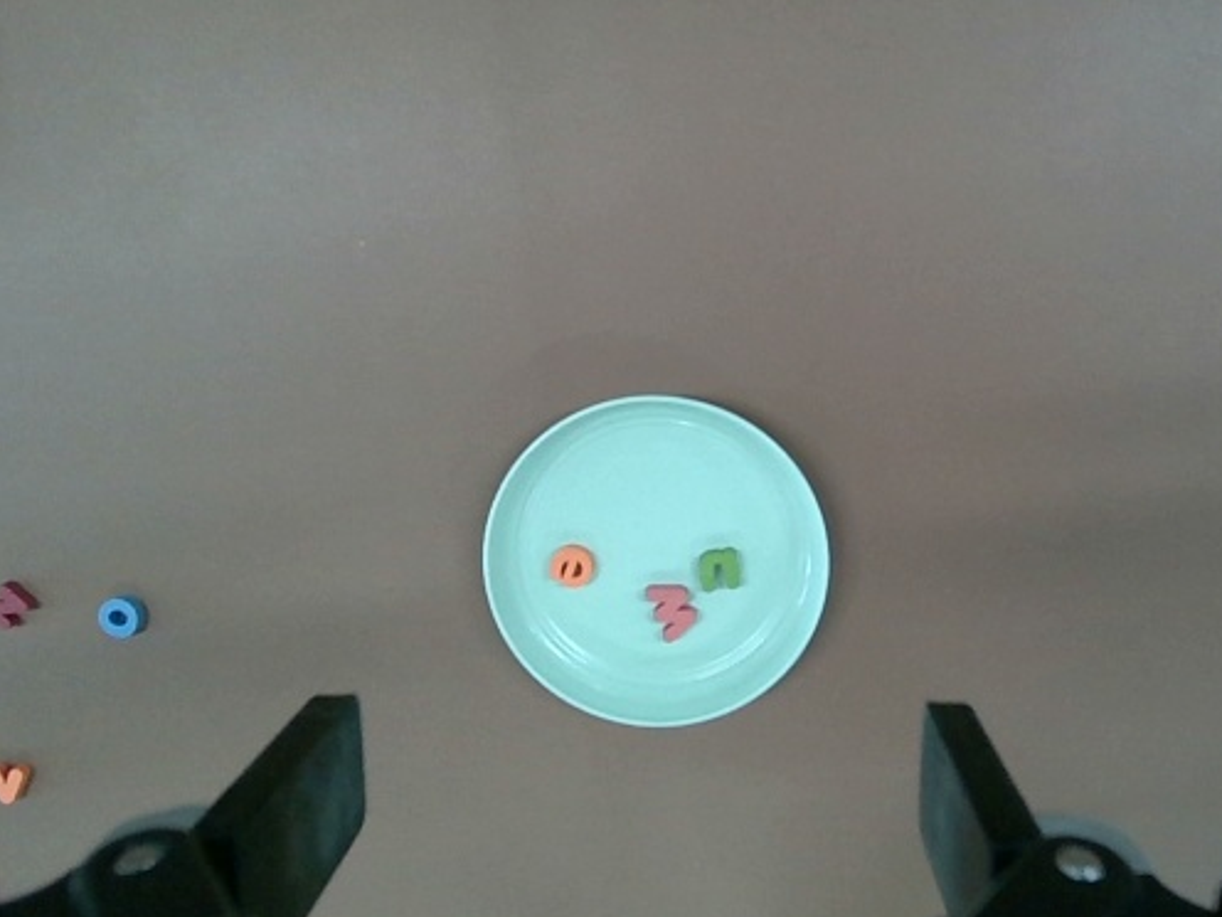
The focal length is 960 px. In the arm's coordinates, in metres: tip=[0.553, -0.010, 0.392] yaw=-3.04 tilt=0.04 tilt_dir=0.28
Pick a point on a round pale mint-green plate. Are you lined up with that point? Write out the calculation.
Round pale mint-green plate: at (649, 481)
Spot straight below the gripper: (715, 395)
Gap right in the image ≈ -0.039 m
Gap up in the image ≈ -0.050 m
Image right, in the arm's axes = (cos(yaw), sin(yaw)) = (cos(-3.04), sin(-3.04)) = (-0.995, -0.101)
Image up, in the arm's axes = (-sin(yaw), cos(yaw)) = (0.101, -0.995)
Move = gap right · image right + gap up · image up = -0.039 · (-0.995, -0.101) + (-0.050) · (0.101, -0.995) = (0.034, 0.054) m
Goal = tip + move = (0.553, -0.010) + (0.034, 0.054) = (0.587, 0.044) m
Distance to move = √(0.034² + 0.054²) = 0.064 m
Lined up (within 0.02 m)? 0.064 ≥ 0.02, so no
